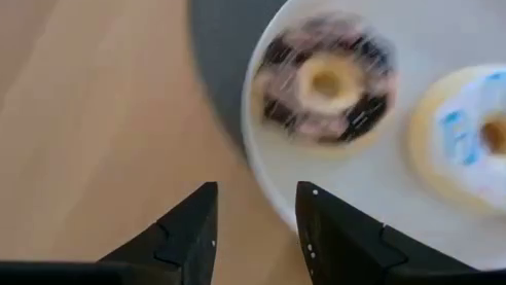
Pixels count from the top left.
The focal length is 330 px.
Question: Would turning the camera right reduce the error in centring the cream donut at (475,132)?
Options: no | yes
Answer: yes

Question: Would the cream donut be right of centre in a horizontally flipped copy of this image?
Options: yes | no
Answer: no

